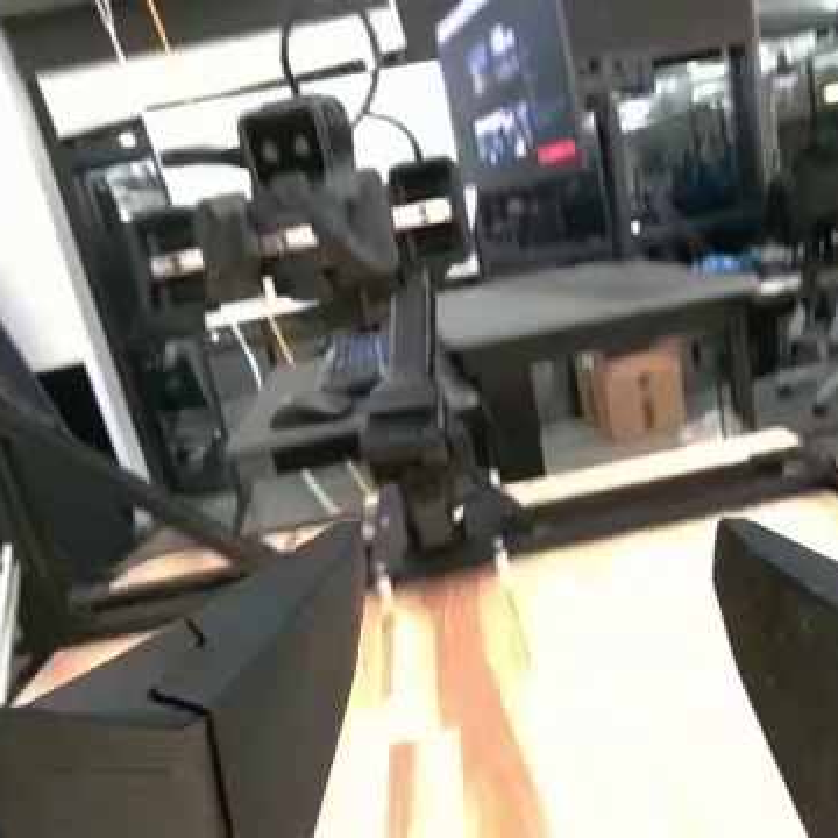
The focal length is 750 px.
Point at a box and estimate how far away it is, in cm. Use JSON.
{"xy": [631, 387], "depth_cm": 329.9}
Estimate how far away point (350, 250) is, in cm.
40.3
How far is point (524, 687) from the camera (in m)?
0.496
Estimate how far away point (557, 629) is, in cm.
55.5
